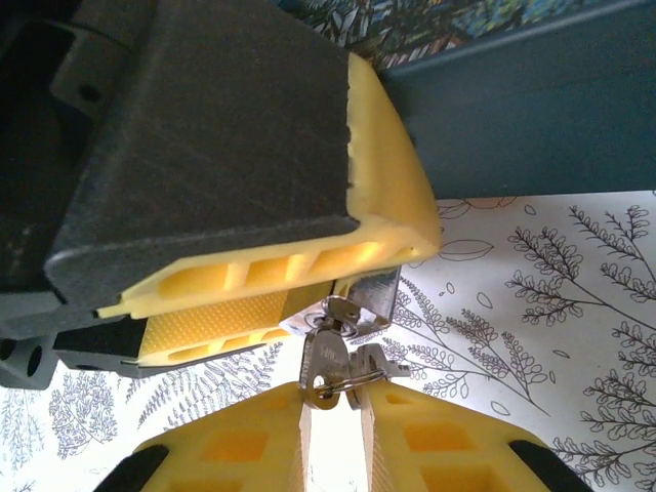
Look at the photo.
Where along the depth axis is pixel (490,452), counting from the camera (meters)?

about 0.060 meters

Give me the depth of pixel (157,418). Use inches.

about 8.3 inches

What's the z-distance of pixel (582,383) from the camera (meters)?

about 0.125 meters

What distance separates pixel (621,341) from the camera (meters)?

about 0.123 meters

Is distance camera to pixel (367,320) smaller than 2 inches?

no

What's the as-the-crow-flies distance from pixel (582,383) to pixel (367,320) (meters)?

about 0.084 meters

